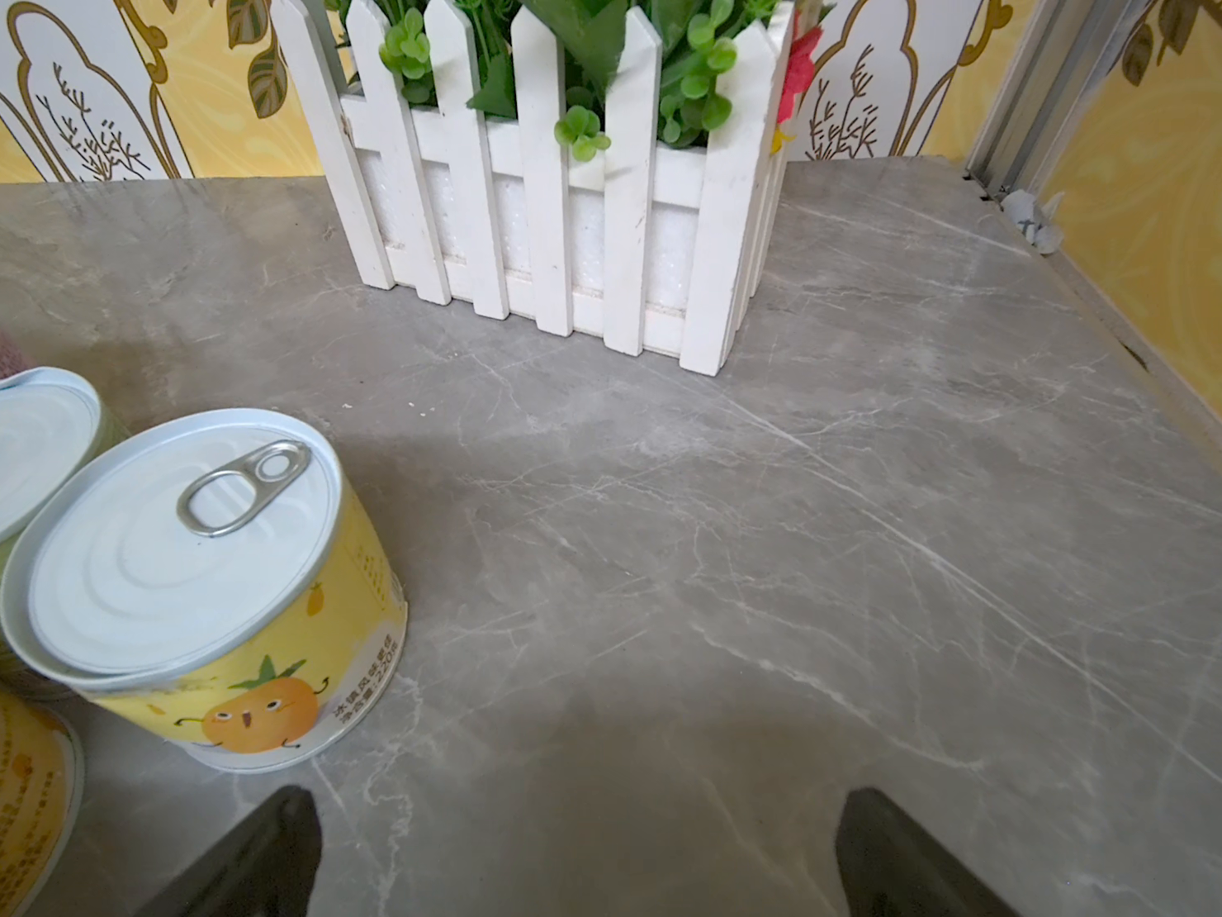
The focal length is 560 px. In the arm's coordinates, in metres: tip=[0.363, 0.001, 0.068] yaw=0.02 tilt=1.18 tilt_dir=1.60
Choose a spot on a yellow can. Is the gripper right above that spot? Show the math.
Yellow can: at (202, 582)
Going straight down, the gripper lands at: (576, 886)
Offset right in the picture ≈ -0.088 m
Offset up in the picture ≈ 0.048 m
Picture right, in the arm's axes = (cos(yaw), sin(yaw)) = (cos(0.02), sin(0.02)) = (1.000, 0.020)
Picture up, in the arm's axes = (-sin(yaw), cos(yaw)) = (-0.020, 1.000)
Move = offset right × picture right + offset up × picture up = -0.088 × (1.000, 0.020) + 0.048 × (-0.020, 1.000) = (-0.089, 0.046) m
New position = tip + move = (0.363, 0.001) + (-0.089, 0.046) = (0.274, 0.047) m
Distance to move = √((-0.089)² + 0.046²) = 0.100 m
Lined up (within 0.02 m)? 0.100 ≥ 0.02, so no
